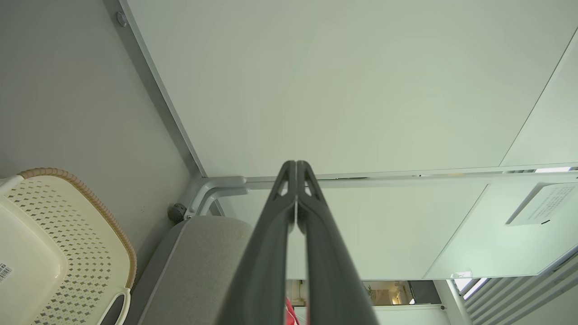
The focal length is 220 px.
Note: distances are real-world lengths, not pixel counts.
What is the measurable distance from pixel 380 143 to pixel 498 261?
1143 mm

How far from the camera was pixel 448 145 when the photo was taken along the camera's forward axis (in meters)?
0.711

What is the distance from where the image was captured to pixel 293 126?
70.5 centimetres

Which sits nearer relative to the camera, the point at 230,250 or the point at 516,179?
the point at 230,250

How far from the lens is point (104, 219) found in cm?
36.0

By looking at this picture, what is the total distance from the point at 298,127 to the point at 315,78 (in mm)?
165

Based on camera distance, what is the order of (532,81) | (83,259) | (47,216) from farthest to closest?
(532,81), (83,259), (47,216)

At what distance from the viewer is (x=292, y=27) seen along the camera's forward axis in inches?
20.60

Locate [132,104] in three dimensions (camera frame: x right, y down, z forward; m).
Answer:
(-0.432, -0.146, 0.600)

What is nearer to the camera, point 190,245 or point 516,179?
point 190,245

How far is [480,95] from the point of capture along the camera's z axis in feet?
1.940

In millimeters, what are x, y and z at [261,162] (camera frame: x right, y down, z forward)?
(-100, 20, 809)

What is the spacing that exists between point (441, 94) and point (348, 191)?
455mm

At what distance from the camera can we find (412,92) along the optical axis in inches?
23.95

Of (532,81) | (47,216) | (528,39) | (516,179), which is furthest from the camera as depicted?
(516,179)

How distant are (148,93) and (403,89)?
0.745 metres

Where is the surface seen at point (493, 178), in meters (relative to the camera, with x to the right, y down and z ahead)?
(0.735, 0.076, 0.768)

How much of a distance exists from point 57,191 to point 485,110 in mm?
980

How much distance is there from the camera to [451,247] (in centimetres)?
108.9

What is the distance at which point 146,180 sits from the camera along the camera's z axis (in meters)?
0.643

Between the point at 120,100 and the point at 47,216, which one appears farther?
the point at 120,100

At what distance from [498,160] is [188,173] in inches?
44.57

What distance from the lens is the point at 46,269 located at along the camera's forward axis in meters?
0.369
